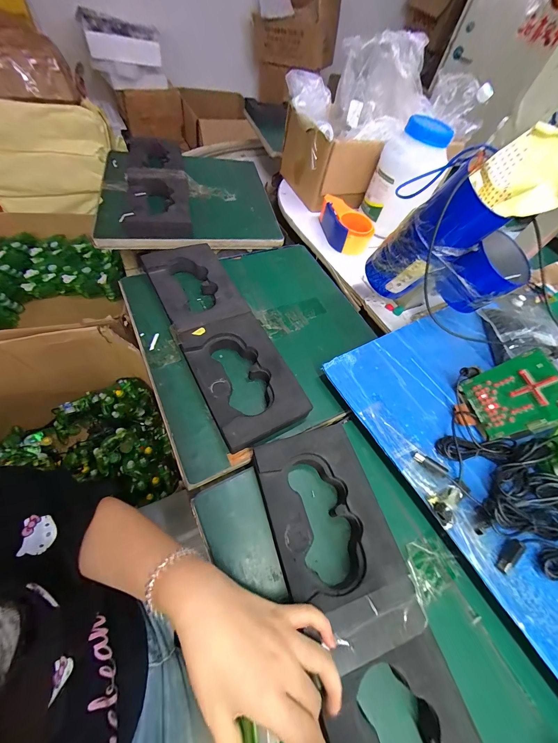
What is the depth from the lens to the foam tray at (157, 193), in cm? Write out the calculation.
Edge pixels: (157, 138), (157, 238)
Physical span parallel to the image plane ≈ 24.5 cm
Span in the image = 238 - 138 = 100 px
Focal length ≈ 270 px
Depth = focal length * physical span / span in the image = 270 * 24.5 / 100 = 66.2 cm
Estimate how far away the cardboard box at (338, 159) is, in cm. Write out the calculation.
Edge pixels: (284, 130), (376, 167)
Physical span parallel to the image plane ≈ 25.4 cm
Span in the image = sqrt((376 - 284)^2 + (167 - 130)^2) = 99 px
Depth = focal length * physical span / span in the image = 270 * 25.4 / 99 = 69.3 cm
